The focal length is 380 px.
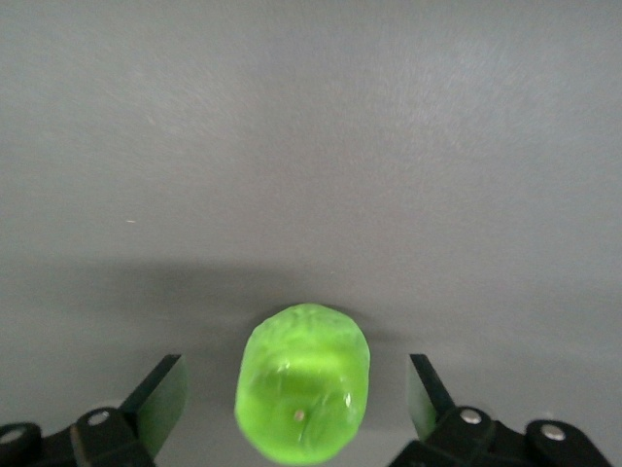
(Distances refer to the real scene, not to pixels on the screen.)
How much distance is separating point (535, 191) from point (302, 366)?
172mm

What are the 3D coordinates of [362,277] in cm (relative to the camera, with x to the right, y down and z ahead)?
(3.0, 2.6, 23.1)

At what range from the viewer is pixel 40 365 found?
0.24 m

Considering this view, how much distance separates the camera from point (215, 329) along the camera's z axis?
23.8cm

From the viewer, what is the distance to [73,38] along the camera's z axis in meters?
0.22

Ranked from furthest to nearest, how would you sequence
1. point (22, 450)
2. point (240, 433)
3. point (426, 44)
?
point (240, 433)
point (426, 44)
point (22, 450)

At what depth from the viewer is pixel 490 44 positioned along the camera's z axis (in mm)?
217

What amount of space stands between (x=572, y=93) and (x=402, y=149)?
0.340ft

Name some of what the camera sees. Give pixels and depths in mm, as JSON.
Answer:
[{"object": "apple", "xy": [303, 394], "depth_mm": 159}]

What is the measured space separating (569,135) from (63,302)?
328 mm

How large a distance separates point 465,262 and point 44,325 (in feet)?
0.89

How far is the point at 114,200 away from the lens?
23.2 cm

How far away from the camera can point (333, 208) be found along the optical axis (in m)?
0.23

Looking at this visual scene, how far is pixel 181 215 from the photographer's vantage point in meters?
0.23

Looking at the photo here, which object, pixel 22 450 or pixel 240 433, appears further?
pixel 240 433

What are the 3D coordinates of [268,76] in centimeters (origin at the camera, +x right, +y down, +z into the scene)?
(-2.7, -9.4, 22.2)

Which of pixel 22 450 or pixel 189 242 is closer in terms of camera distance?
pixel 22 450

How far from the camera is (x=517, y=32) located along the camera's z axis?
0.707 ft
